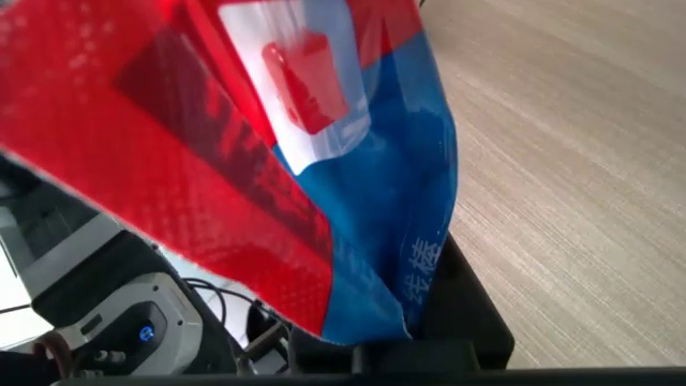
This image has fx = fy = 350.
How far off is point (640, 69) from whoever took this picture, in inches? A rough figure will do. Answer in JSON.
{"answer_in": 15}
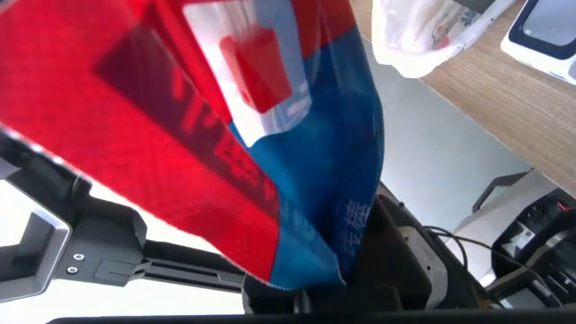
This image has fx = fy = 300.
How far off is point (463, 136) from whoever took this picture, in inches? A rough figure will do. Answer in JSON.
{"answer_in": 47}
